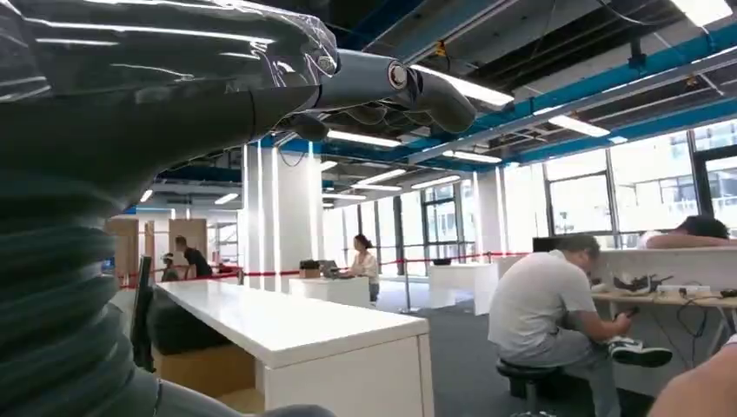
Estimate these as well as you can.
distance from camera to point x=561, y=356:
1.668 m
